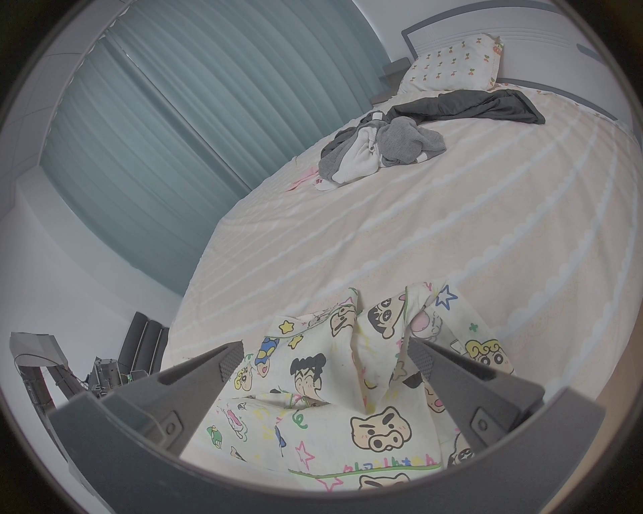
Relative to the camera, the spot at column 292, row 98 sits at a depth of 1.030 metres.
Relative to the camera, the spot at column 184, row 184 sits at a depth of 1.188 metres.
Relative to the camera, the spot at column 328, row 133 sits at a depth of 1.259 metres.
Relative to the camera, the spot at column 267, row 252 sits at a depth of 0.439 metres.
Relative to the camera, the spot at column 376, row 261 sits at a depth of 0.237 metres.
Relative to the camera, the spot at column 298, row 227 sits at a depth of 0.425 metres.
